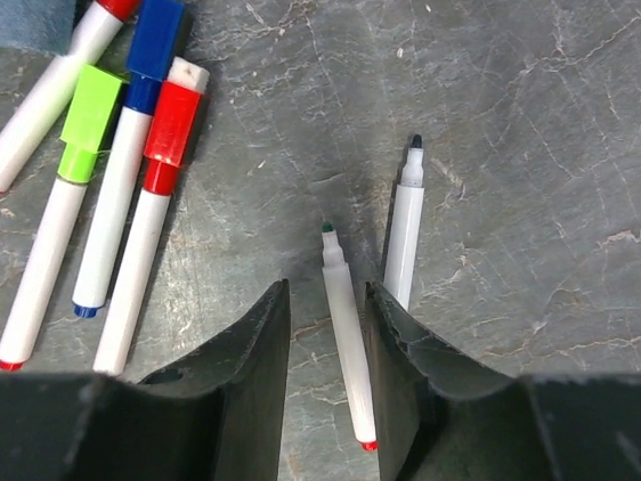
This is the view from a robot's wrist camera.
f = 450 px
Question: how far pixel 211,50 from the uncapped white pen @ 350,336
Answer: The distance is about 0.105 m.

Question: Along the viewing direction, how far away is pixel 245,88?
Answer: The camera is 0.143 m from pixel 245,88.

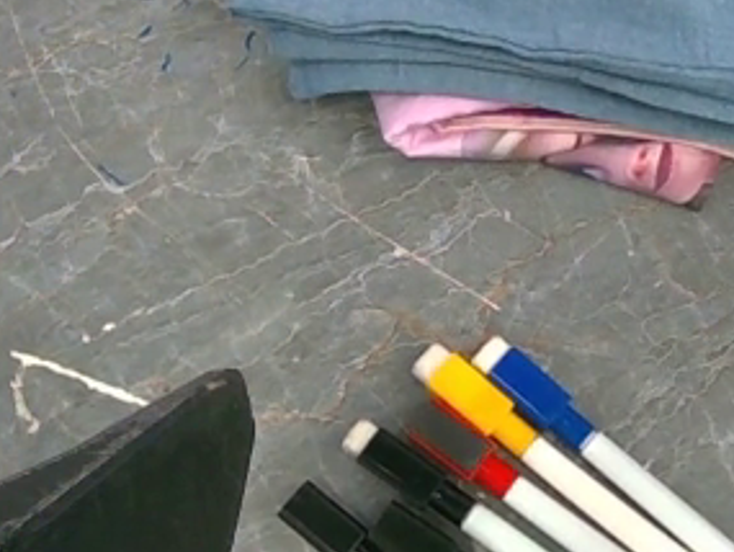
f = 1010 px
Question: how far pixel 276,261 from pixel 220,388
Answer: The distance is about 0.179 m.

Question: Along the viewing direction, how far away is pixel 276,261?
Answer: The camera is 0.320 m from pixel 276,261.

